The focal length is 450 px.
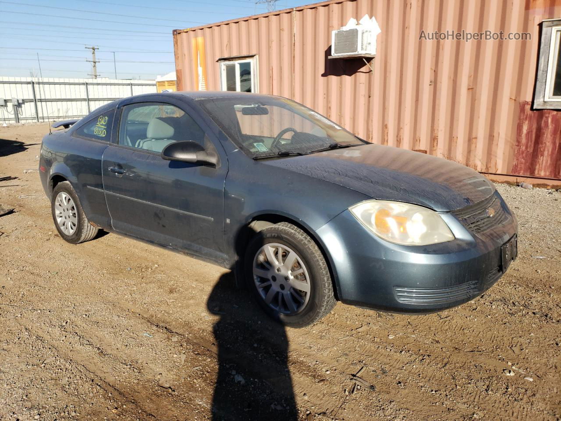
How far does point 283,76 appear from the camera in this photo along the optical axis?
9156 millimetres

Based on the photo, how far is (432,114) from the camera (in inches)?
295

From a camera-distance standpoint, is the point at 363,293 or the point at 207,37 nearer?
the point at 363,293

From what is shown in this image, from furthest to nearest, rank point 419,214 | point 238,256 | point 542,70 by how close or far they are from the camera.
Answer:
point 542,70 > point 238,256 > point 419,214

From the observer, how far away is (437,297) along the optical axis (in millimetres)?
2568

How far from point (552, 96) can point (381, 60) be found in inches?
108

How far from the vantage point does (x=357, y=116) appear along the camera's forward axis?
27.2 feet

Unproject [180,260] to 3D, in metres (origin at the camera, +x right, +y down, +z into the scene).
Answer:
(-0.97, 0.48, 4.32)

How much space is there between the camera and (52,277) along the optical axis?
392 cm

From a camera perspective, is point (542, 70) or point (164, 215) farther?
point (542, 70)

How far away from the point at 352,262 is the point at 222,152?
1289 mm

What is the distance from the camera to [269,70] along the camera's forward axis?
9.37 m

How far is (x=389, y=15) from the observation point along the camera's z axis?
757cm

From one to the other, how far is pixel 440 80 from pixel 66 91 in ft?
83.7

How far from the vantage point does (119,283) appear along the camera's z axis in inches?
150

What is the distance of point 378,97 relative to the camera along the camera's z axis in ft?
26.2

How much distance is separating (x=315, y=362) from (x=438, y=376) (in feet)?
2.28

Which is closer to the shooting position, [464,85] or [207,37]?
[464,85]

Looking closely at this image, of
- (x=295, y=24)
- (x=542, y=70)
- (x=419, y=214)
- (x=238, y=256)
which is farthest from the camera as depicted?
(x=295, y=24)

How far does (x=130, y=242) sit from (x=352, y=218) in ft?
9.95

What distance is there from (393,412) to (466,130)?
6041mm

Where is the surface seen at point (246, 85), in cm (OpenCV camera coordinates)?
(-77, -279, 991)

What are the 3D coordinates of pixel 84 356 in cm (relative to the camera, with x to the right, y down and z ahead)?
(-119, 89, 271)
